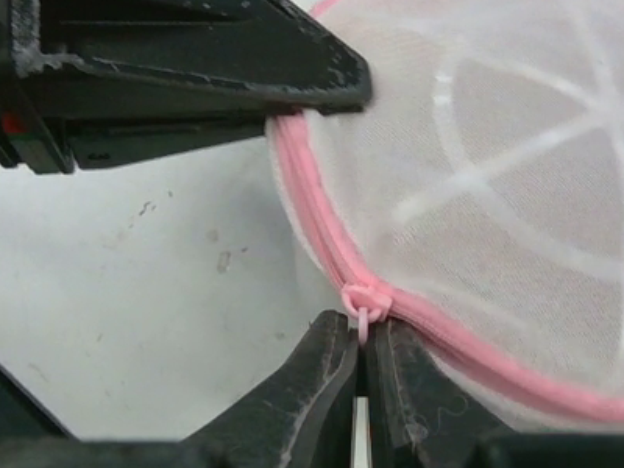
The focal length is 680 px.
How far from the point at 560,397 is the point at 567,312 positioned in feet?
0.055

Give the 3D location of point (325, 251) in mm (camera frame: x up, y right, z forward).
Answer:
(-4, 3, 143)

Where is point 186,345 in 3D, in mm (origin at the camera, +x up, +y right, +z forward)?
(-54, -60, 332)

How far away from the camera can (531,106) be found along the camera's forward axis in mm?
149

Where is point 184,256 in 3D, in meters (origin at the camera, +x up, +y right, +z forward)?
(-0.012, -0.064, 0.354)

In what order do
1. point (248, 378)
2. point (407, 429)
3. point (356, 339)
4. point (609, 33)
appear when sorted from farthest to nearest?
point (248, 378), point (609, 33), point (356, 339), point (407, 429)

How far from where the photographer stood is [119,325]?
35.1 cm

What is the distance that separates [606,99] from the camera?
150 millimetres

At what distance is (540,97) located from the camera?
0.493 ft

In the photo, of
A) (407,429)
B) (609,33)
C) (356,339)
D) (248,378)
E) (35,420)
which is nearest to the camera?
(407,429)

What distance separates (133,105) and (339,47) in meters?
0.053

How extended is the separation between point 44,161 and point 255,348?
0.158 m

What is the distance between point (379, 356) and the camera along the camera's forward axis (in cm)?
11.4

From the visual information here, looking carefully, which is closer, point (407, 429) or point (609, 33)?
point (407, 429)

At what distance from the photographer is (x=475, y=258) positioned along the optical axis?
0.135 metres

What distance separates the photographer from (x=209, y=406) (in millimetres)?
315

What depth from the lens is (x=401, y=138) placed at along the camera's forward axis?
0.494 feet

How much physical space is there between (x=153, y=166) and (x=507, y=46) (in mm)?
265

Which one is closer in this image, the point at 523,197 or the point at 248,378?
the point at 523,197

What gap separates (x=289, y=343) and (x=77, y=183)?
17.2 centimetres

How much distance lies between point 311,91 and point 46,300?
0.260 m

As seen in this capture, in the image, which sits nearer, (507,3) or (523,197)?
(523,197)

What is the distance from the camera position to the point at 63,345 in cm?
35.8
